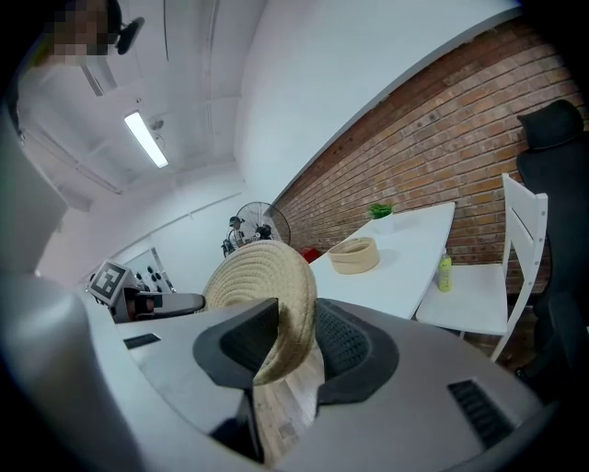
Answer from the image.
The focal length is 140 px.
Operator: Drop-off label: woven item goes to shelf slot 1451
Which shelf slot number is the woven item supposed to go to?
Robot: Slot 1451.
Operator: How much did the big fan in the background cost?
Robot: I can't tell from the photo.
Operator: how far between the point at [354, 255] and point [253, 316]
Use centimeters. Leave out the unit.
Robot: 43.3
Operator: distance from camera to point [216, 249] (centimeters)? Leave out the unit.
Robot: 271.9
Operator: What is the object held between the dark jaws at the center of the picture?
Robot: It is a round, tan woven item that looks like a straw hat or a basket lid.
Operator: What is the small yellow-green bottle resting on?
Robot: The seat of the white chair.
